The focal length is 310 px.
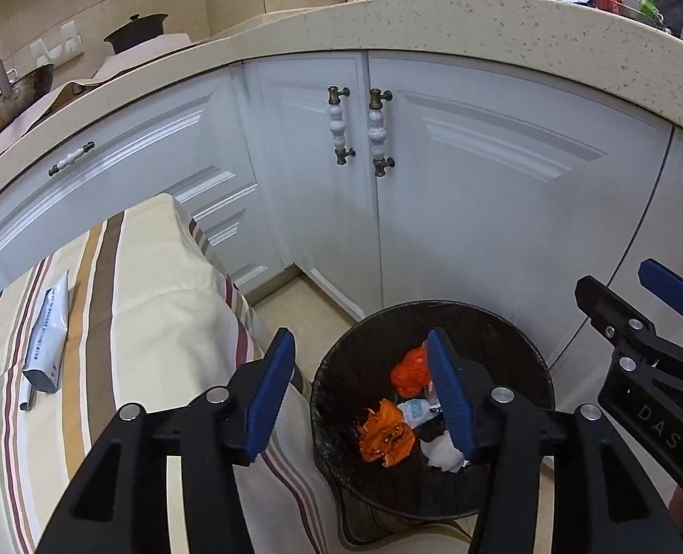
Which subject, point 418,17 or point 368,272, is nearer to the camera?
point 418,17

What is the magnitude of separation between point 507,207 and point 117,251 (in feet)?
1.350

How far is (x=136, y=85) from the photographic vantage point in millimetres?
414

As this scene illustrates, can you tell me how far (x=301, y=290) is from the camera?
3.349 feet

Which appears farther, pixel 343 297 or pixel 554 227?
pixel 343 297

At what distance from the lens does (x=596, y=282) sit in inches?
4.34

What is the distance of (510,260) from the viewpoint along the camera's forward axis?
31.7cm

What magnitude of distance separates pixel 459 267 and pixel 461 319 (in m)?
0.070

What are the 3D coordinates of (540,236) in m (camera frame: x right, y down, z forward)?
(0.202, -0.039, 0.269)

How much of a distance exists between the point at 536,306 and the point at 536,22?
0.302 meters

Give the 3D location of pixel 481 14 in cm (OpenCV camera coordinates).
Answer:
(10.4, -20.0, 15.6)

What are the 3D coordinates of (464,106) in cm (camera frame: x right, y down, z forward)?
(11.9, -16.7, 25.6)

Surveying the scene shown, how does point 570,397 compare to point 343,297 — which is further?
point 343,297

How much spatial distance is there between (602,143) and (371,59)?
0.892 feet

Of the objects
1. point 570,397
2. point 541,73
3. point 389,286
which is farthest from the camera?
point 389,286

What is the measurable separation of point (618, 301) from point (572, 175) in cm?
16.8

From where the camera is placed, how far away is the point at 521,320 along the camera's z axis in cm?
34.9

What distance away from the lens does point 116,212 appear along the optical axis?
1.755ft

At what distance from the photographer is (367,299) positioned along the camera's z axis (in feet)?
2.271

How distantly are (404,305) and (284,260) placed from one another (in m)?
0.631

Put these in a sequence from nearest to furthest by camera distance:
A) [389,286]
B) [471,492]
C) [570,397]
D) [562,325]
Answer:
[471,492]
[562,325]
[570,397]
[389,286]

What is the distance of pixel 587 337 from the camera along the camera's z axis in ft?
0.890

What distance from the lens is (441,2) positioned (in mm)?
172
